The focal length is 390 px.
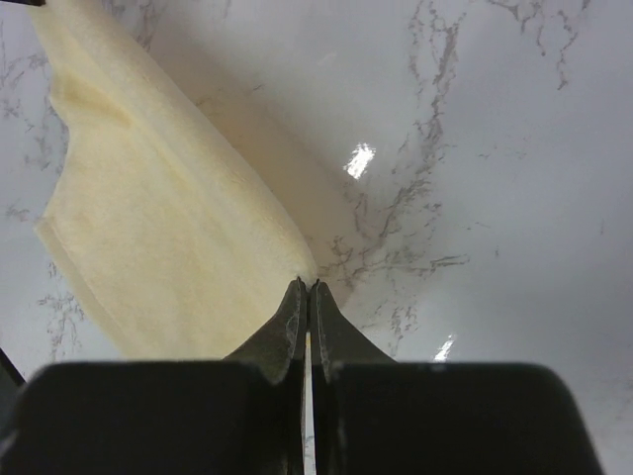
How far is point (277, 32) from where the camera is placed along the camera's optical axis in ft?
0.725

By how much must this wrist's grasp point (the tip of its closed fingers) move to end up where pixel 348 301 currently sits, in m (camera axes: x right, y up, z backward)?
(0.021, -0.015, -0.070)

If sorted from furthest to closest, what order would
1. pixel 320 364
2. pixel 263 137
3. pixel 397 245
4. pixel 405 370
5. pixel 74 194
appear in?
pixel 74 194 → pixel 263 137 → pixel 397 245 → pixel 320 364 → pixel 405 370

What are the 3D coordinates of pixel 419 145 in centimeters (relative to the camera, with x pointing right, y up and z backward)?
(5.3, 4.6, -19.3)

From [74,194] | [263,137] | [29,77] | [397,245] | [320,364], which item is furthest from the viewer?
[29,77]

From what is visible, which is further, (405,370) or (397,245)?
(397,245)

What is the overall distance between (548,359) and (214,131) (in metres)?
0.194

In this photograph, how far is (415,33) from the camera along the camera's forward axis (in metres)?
0.188

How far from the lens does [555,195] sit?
6.67 inches

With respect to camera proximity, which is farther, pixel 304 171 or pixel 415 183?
pixel 304 171

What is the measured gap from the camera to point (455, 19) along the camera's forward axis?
18.0 centimetres

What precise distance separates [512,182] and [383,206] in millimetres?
62

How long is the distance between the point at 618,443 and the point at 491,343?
0.064m

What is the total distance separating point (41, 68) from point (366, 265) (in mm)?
323

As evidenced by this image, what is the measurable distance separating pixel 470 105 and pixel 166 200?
19.3cm

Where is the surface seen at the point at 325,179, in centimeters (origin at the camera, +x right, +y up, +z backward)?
(0.6, 3.3, -21.7)

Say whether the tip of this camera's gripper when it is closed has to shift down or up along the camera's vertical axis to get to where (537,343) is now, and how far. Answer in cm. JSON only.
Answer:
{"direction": "down", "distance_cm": 2.8}

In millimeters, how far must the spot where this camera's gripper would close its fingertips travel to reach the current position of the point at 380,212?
76

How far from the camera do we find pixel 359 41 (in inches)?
7.89

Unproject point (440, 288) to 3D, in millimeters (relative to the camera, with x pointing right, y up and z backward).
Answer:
(64, -25, -196)

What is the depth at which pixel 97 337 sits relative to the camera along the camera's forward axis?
0.328m

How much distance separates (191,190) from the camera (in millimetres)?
238

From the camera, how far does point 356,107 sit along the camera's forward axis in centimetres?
20.5

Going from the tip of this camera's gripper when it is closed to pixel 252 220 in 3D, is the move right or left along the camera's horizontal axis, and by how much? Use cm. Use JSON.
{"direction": "left", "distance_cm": 2.6}

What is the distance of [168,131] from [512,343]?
201 millimetres

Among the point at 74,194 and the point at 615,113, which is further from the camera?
the point at 74,194

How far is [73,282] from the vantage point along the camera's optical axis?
30.5 centimetres
